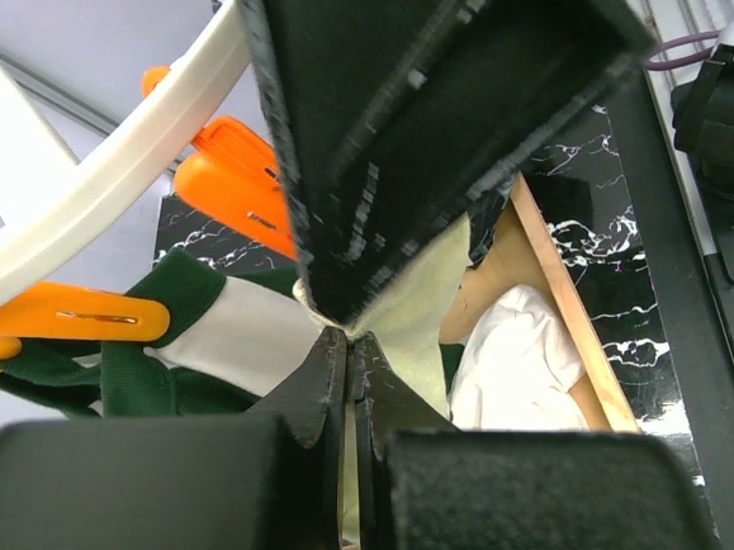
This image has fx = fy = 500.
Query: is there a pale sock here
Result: Yes.
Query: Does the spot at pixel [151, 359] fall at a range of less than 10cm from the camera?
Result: No.
